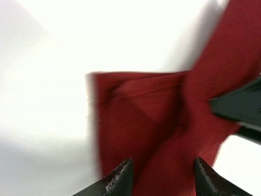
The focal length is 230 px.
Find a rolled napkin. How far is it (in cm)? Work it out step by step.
Position in the image: (175, 131)
Opposite edges: (93, 79), (221, 143)
Span in the image = √((221 − 93)² + (143 − 79)²) = 143 px
True span ≈ 9.9 cm
Distance from the camera = focal length × true span / span in the image = 230 × 9.9 / 143 = 15.9 cm
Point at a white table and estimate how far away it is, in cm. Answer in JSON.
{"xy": [33, 78], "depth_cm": 11.9}
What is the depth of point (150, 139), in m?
0.171
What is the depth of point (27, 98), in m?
0.118
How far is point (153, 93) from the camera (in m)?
0.168
